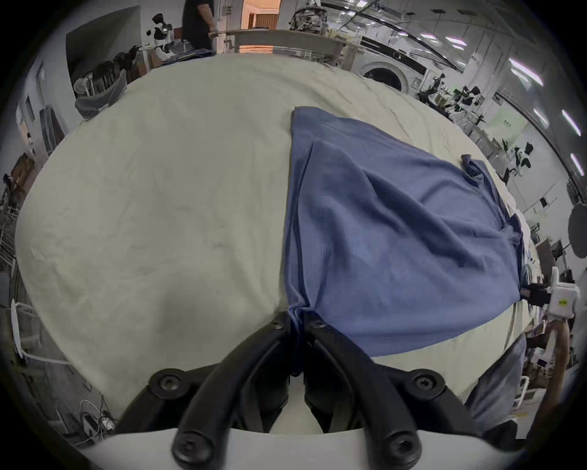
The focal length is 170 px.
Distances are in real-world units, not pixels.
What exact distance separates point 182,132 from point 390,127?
13.62 inches

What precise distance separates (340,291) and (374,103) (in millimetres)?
436

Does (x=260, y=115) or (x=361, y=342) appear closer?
(x=361, y=342)

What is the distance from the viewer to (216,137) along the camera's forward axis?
165 millimetres

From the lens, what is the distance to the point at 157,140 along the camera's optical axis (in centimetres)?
14.7

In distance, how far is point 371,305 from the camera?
0.467 ft

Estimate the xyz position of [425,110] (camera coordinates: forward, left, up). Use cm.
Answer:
(47.2, -55.9, 53.1)

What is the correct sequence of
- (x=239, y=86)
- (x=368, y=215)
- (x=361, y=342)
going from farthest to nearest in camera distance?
(x=239, y=86)
(x=368, y=215)
(x=361, y=342)

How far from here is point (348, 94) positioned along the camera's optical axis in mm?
304

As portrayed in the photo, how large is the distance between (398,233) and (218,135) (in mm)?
230

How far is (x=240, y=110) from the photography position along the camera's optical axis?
0.631ft

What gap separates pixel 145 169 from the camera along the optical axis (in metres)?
0.130

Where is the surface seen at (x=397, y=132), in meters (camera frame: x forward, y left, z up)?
(0.259, -0.199, 0.199)

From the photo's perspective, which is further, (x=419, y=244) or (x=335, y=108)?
(x=335, y=108)

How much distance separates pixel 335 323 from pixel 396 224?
0.120 meters

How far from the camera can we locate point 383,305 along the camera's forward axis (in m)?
0.144

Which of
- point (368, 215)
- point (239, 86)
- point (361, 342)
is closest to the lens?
point (361, 342)

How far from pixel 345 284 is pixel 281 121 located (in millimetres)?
207

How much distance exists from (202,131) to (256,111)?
0.263 ft

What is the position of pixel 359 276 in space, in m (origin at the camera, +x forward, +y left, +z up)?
(0.144, -0.058, -0.036)

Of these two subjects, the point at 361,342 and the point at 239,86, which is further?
the point at 239,86

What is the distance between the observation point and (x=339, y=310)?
0.451ft

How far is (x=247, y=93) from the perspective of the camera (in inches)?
8.72
